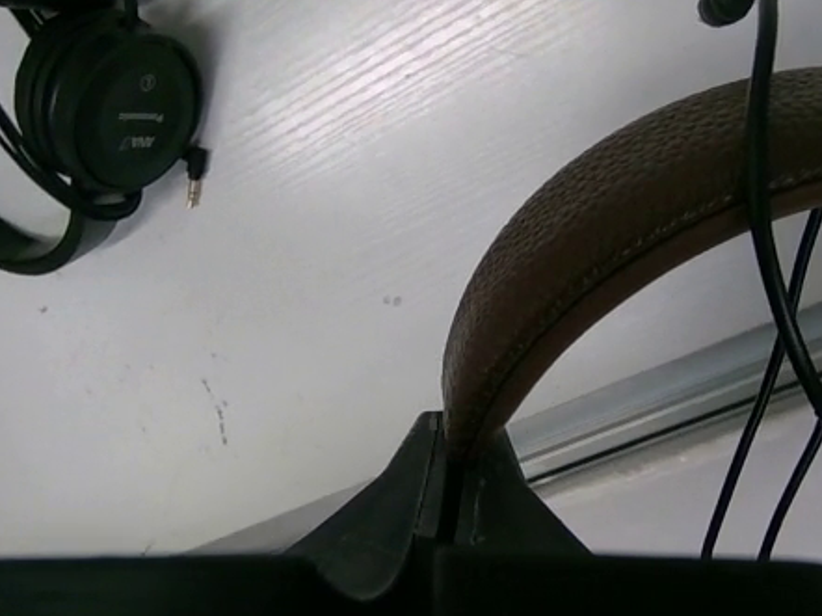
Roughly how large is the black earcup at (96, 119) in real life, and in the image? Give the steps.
Actual size ≈ 6.3 cm
Endpoints: (68, 175), (145, 26)
Apparent size = √((145 − 68)² + (175 − 26)²) = 168 px
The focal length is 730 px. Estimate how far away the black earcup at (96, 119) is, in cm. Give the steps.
Distance = focal length × actual size ÷ apparent size = 730 × 6.3 ÷ 168 = 27.4 cm
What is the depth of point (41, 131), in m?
0.26
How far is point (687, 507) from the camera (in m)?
0.36
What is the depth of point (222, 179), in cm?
33.0
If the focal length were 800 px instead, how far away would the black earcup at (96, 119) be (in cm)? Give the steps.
Distance = focal length × actual size ÷ apparent size = 800 × 6.3 ÷ 168 = 30.0 cm
